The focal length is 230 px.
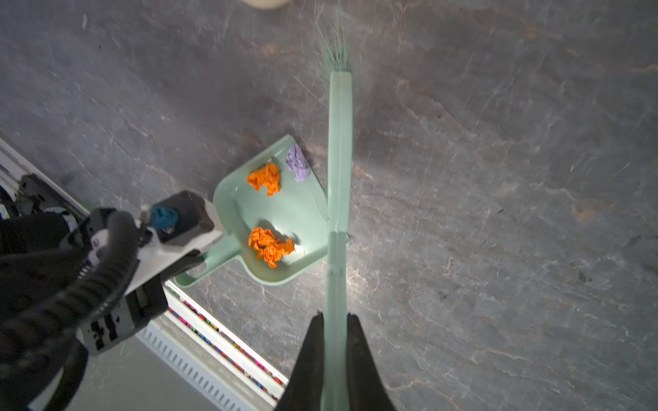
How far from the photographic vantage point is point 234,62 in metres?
0.282

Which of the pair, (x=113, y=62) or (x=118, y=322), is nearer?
(x=118, y=322)

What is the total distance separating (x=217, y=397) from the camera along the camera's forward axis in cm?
38.1

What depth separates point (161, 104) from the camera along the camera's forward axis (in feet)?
1.021

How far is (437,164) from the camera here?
259 millimetres

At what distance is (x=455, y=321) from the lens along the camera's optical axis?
0.284m

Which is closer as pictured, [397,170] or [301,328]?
[397,170]

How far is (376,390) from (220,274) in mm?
335

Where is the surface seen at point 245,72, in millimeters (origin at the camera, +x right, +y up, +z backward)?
(-107, 143, -282)

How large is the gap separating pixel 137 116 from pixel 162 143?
0.051 m

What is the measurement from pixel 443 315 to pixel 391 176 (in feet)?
0.574

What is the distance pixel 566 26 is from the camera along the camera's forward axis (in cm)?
21.8

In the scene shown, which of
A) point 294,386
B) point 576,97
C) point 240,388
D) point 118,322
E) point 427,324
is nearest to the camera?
point 294,386

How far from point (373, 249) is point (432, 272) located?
2.94 inches

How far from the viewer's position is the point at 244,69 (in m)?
0.281

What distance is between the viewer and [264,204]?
0.306 meters

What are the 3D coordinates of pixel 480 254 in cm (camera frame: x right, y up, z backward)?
(17.0, -6.1, -26.6)

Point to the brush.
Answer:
(340, 160)
